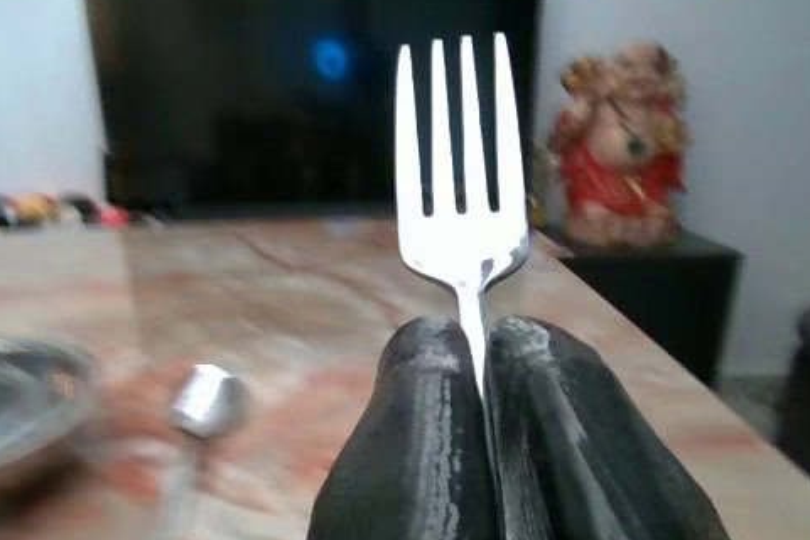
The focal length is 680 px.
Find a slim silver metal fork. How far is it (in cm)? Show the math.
Pixel: (466, 250)
Opposite edges: (399, 222), (523, 214)
Size in the image = √((523 - 399)² + (222 - 214)²) = 124 px
Physical size ≈ 2.3 cm
Distance from the camera = focal length · physical size / size in the image = 680 · 2.3 / 124 = 12.6 cm
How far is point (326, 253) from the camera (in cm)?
81.0
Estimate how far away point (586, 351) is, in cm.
8.4
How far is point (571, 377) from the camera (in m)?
0.075
